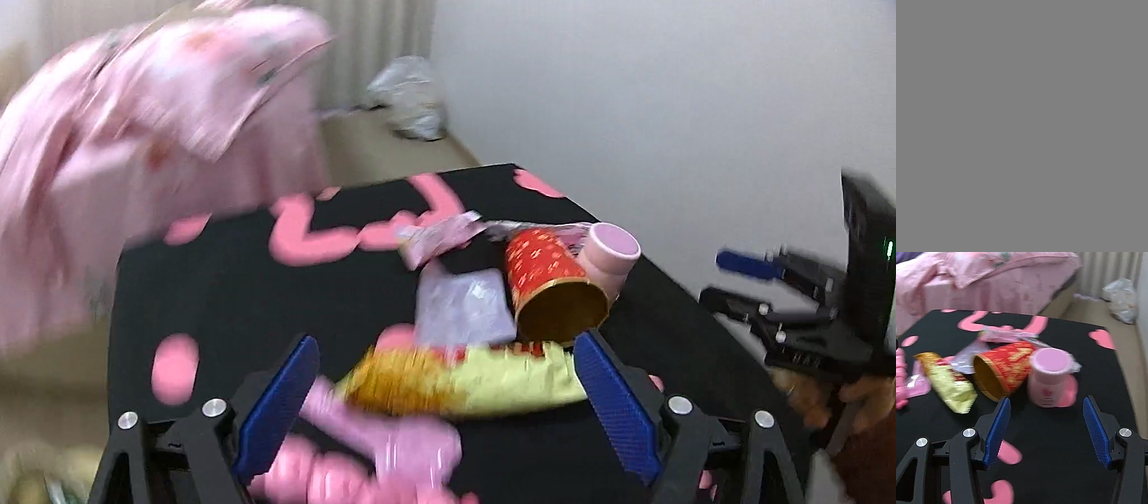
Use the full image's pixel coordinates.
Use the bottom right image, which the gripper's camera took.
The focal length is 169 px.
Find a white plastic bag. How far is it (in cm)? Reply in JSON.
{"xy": [1122, 300], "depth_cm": 149.3}
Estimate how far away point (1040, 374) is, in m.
0.194
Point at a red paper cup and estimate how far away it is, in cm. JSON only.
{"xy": [1005, 370], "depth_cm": 19.9}
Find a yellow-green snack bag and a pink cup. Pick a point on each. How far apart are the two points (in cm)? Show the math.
Yellow-green snack bag: pixel (948, 385), depth ≈ 19.8 cm
Pink cup: pixel (1050, 376), depth ≈ 19.2 cm
Offset across the image ≈ 13.8 cm
Depth offset = 19.8 - 19.2 = 0.6 cm
Distance = √(offset across the image² + depth offset²) = √(13.8² + 0.6²) = 13.8 cm
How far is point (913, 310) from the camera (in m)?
0.564
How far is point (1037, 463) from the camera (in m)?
0.164
